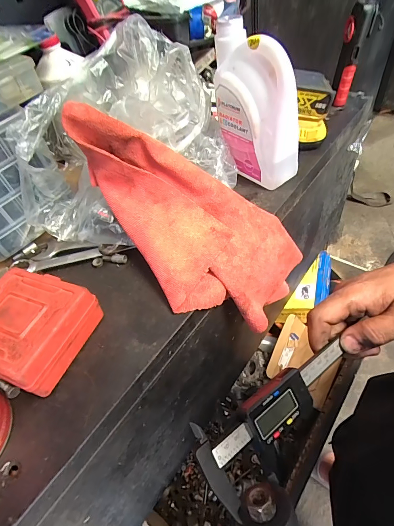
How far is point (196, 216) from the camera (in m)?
0.357
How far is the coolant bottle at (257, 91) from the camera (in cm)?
44.2
